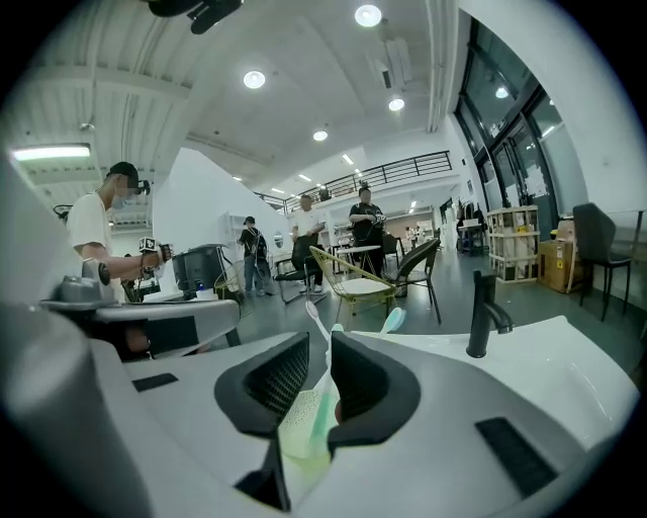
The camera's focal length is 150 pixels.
Q: Tell me how far into the scene the surface at 240,149 sits, measured from the camera. Answer in cm. No need to be exact. Just the number.
A: 521
Q: Compared with the surface at 364,162, is the surface at 254,310 closer to the camera? Write 1 for yes and 0 for no.
A: 1
Q: The surface at 419,236 — depth? Answer in cm. No need to be exact. Just the number.
A: 667
Q: Depth to the surface at 448,234, please. Answer in cm. No need to be exact. Just the number.
A: 499
